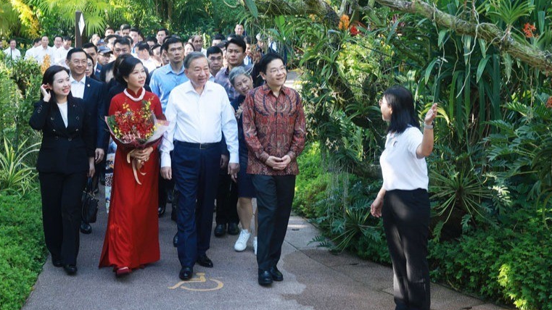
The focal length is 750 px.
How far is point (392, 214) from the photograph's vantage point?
18.9 feet

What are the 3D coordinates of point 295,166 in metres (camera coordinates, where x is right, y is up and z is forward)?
(0.18, -0.11, 7.02)

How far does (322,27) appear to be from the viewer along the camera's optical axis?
24.2 feet

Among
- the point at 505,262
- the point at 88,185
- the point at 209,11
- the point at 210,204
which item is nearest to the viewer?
the point at 505,262

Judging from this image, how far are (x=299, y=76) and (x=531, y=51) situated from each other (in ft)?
9.52

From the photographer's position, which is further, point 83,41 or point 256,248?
point 83,41

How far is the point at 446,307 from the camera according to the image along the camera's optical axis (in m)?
6.38

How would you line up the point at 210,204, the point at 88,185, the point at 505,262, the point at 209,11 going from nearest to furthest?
the point at 505,262
the point at 210,204
the point at 88,185
the point at 209,11

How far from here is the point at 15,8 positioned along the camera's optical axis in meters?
30.0

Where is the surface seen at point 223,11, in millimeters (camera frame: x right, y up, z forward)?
(-2005, 5423, 28300)

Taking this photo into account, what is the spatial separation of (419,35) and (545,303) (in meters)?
2.67

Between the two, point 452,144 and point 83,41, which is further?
point 83,41

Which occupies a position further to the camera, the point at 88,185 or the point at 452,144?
the point at 88,185

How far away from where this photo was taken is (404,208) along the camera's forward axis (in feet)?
18.5

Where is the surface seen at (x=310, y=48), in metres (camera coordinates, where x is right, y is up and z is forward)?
(0.33, 1.05, 7.32)

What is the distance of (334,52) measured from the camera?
23.8ft

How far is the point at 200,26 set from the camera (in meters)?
29.3

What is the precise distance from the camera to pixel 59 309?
6087mm

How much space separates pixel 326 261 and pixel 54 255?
2757 millimetres

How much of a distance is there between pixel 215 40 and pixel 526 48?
30.0 ft

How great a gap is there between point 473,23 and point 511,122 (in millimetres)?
1490

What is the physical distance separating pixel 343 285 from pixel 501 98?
2.28m

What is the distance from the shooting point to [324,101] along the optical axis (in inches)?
299
